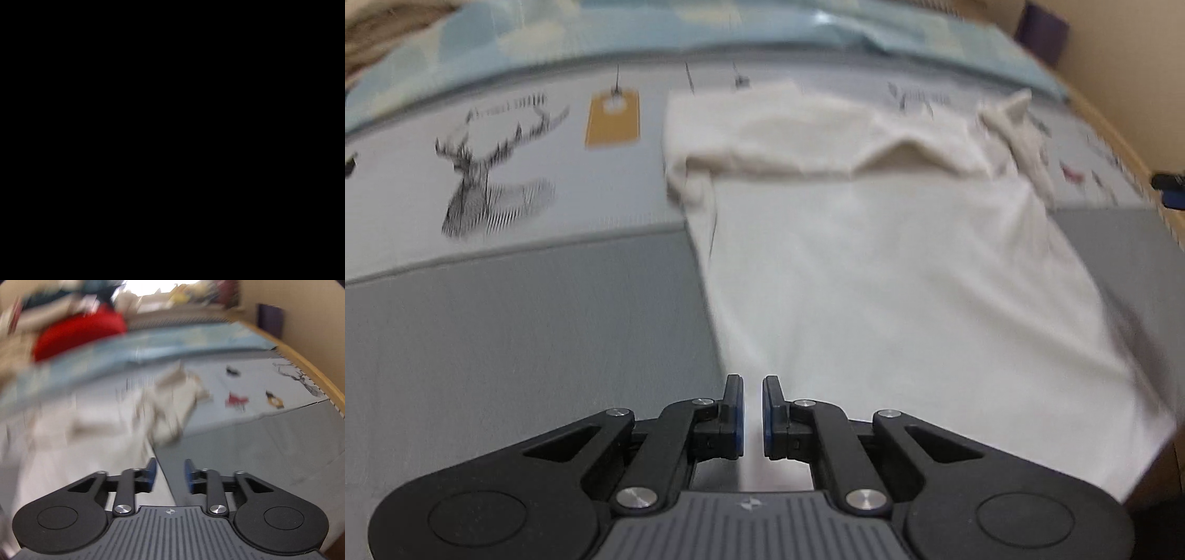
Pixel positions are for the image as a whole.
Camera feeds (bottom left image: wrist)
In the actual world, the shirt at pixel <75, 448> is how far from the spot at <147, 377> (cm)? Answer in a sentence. The Euclidean distance from the shirt at pixel <75, 448> to the spot at <147, 377> measures 33.8 centimetres.
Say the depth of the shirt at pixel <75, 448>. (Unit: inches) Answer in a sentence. The shirt at pixel <75, 448> has a depth from the camera of 14.7 inches.
